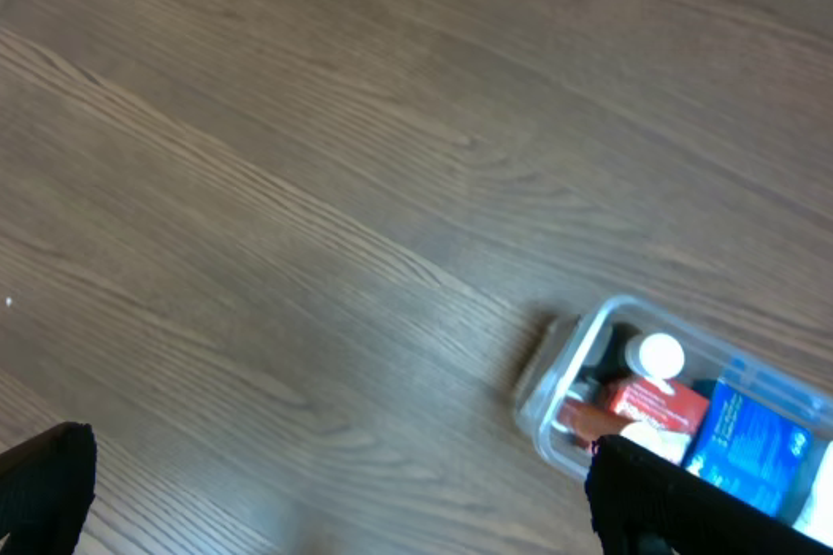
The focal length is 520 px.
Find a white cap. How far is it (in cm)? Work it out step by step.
Pixel: (652, 351)
Opposite edges: (655, 333), (655, 378)
Span in pixels = 378 - 333 = 45 px
Physical span ≈ 3.0 cm
Depth = focal length * physical span / span in pixels = 520 * 3.0 / 45 = 34.7 cm
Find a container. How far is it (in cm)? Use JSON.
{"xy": [576, 335], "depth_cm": 36.8}
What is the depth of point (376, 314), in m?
0.46
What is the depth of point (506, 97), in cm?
48.5
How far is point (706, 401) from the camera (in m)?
0.42
